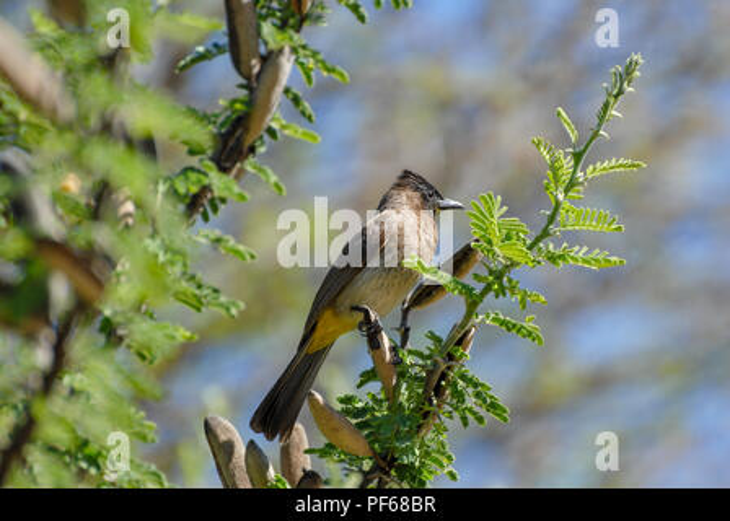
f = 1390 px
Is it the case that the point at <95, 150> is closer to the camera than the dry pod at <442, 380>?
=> yes
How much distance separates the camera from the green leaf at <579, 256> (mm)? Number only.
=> 864
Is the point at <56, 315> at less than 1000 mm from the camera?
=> yes
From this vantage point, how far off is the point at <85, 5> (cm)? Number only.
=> 70.1
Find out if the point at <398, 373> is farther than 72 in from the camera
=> no
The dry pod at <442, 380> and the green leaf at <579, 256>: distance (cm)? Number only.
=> 11.6
